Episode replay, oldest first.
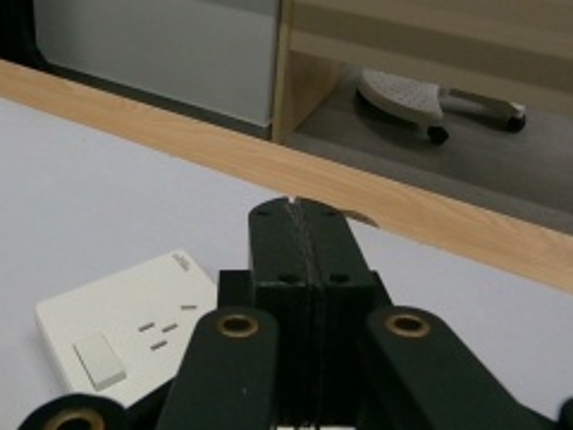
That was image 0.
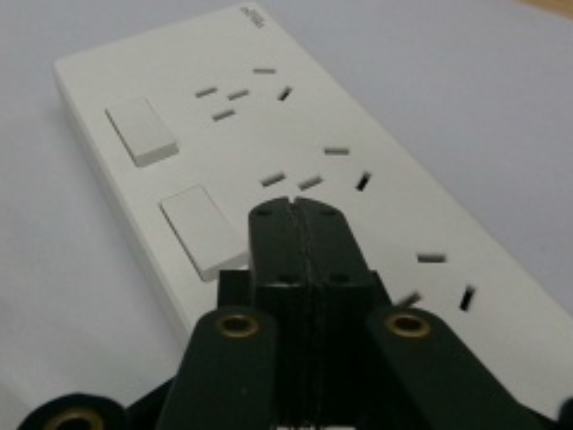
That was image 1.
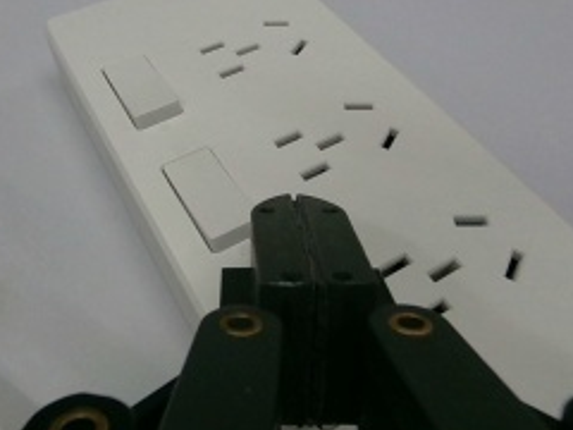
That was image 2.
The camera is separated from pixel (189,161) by 13.0 centimetres.
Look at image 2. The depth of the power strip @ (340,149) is 13.5 centimetres.
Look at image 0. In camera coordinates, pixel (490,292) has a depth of 31.9 centimetres.
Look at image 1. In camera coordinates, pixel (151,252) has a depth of 13.6 centimetres.
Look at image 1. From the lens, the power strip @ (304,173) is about 15.5 centimetres away.
